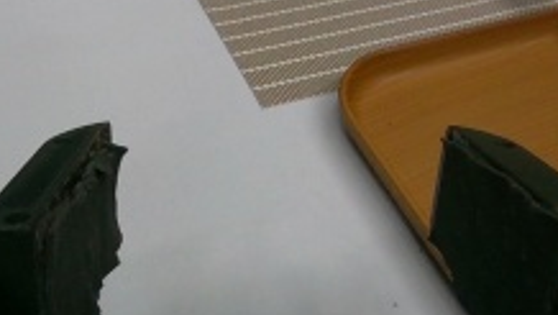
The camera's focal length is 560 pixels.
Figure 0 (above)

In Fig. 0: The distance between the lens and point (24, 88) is 23.5 cm.
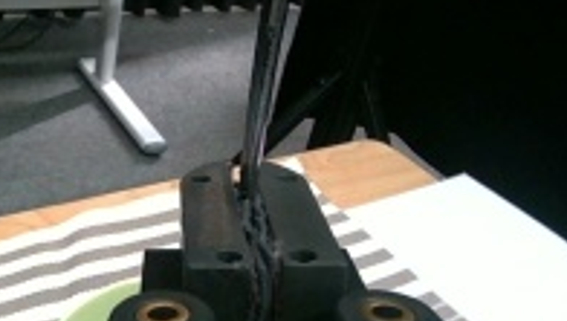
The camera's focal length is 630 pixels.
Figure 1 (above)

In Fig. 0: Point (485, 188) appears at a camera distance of 9.0 cm.
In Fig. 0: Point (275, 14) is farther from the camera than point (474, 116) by 4.6 cm.
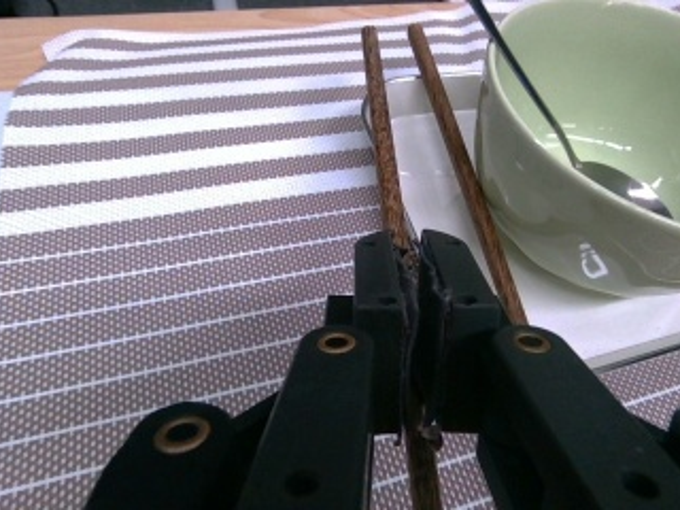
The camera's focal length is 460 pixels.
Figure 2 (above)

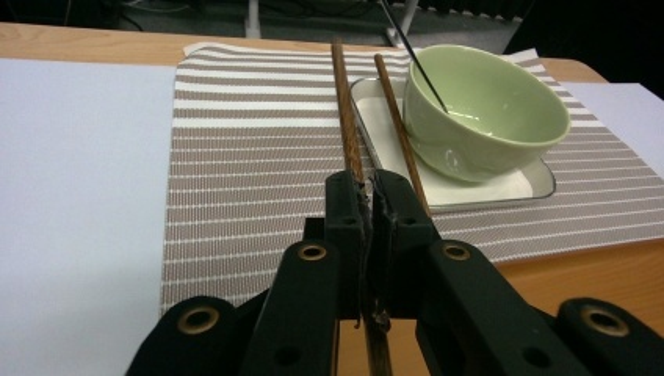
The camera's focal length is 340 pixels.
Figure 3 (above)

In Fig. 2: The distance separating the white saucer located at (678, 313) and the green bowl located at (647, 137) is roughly 7.6 cm.
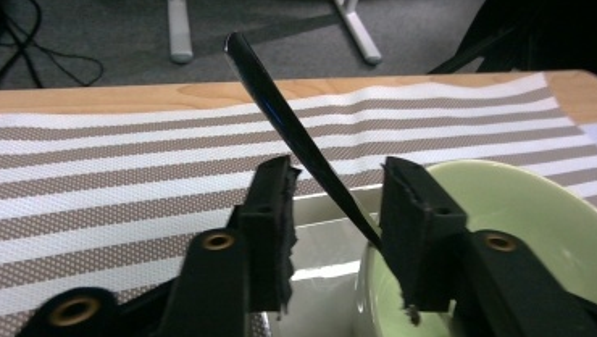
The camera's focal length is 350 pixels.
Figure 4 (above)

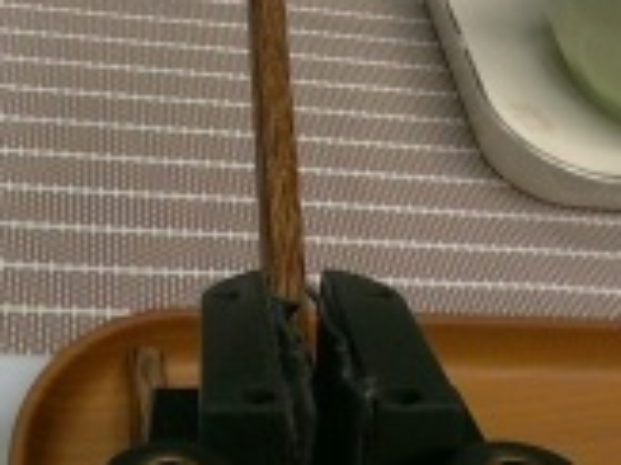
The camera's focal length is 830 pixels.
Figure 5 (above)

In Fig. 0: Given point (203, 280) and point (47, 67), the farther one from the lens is point (47, 67).
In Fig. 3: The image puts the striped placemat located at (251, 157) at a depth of 25.2 cm.
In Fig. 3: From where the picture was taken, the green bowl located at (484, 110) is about 29.8 cm away.
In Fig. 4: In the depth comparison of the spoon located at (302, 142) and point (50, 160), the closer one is the spoon located at (302, 142).
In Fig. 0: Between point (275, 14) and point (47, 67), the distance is 11.5 cm.
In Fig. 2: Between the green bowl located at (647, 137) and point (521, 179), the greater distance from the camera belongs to the green bowl located at (647, 137).
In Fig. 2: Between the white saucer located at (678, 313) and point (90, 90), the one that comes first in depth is the white saucer located at (678, 313).
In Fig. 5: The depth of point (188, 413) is 8.8 cm.
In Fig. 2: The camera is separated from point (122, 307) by 15.9 cm.
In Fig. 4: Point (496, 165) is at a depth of 14.6 cm.
